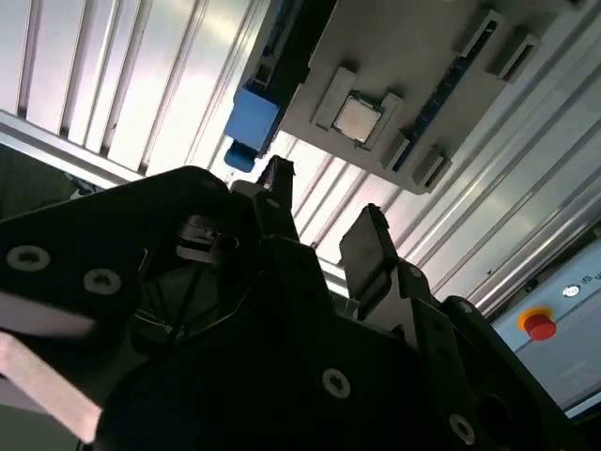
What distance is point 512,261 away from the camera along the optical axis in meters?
0.420

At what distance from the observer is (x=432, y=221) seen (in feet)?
1.313

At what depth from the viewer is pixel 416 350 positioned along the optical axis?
0.083m

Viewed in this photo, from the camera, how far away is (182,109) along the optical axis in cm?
34.9

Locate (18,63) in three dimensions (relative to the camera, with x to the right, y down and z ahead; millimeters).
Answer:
(-254, -145, 334)

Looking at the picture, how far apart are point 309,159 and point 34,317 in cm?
32.5

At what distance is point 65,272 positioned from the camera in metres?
0.064

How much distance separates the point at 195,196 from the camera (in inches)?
3.86

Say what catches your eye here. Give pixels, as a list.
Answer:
- blue rail (252,123)

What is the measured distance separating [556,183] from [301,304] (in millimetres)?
395

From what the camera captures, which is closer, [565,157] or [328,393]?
[328,393]

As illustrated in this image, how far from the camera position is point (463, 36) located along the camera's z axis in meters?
0.263

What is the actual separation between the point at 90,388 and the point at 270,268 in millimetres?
42

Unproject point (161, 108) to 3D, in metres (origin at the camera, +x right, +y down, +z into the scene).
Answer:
(-0.129, -0.109, 0.349)

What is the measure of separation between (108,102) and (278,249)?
13.21 inches

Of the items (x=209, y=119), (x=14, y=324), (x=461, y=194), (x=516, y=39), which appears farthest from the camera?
(x=461, y=194)

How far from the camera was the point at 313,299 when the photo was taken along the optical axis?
80 mm

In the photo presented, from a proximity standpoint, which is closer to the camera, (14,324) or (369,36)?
(14,324)
